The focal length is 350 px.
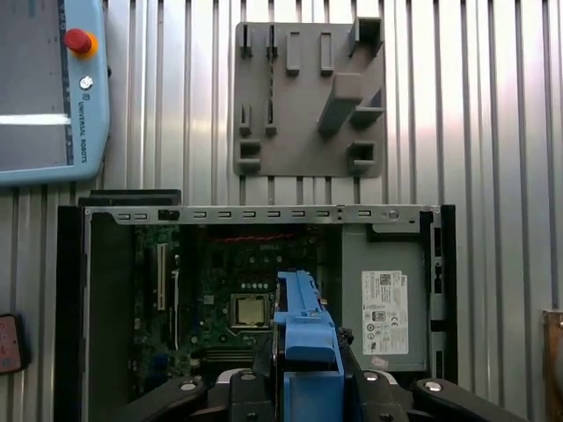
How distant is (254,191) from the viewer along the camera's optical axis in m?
0.48

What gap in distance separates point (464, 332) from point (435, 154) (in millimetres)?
252

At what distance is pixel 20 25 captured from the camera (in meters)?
0.46

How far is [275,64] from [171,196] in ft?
0.85

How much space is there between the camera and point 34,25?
45.4 cm

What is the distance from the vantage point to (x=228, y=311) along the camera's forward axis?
459 mm

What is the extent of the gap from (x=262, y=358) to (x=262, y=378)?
2.2 cm

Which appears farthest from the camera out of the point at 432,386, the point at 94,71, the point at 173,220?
the point at 94,71

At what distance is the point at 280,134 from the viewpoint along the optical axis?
48.1 cm

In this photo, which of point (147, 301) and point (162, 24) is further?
point (162, 24)

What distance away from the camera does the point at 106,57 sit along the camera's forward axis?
1.496ft

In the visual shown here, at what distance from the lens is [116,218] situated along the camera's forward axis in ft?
1.01

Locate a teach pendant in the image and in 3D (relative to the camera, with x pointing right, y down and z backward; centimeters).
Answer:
(44, 88), at (-31.3, -16.7, -45.4)

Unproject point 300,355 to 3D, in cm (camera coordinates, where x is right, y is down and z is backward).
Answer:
(0.7, 5.1, -12.7)

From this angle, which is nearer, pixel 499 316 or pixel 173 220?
pixel 173 220

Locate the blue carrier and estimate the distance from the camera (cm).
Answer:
[304,324], 14.0 cm

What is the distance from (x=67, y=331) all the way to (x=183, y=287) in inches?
5.06

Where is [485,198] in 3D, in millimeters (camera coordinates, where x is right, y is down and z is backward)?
(286, -24, -486)

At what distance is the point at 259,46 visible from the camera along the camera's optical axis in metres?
0.48
